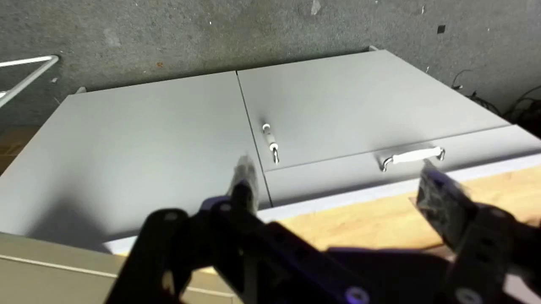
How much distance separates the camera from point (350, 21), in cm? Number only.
114.2
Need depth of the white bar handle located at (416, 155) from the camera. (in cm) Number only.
59.4
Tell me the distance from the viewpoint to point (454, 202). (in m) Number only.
0.128
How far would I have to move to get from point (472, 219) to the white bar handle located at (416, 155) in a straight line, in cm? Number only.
51.8
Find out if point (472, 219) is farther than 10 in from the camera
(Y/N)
N.
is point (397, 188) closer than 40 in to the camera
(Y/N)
Y.
